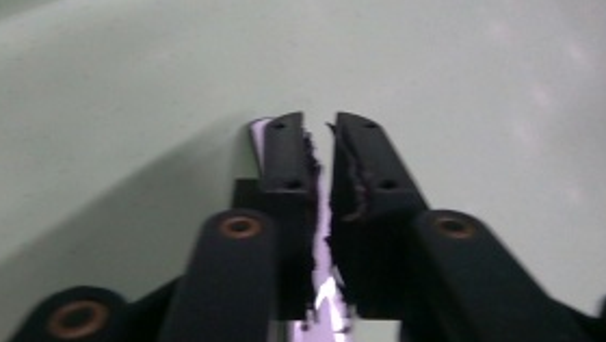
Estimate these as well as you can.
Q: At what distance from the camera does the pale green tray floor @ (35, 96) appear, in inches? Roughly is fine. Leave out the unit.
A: 4
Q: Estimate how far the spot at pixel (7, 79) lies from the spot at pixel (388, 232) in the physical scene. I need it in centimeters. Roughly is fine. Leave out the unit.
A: 9
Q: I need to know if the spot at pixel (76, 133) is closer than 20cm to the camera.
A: yes
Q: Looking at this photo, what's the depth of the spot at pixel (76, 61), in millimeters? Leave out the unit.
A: 116
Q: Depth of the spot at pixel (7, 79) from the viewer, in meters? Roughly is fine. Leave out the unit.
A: 0.11
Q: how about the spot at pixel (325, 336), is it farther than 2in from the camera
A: yes
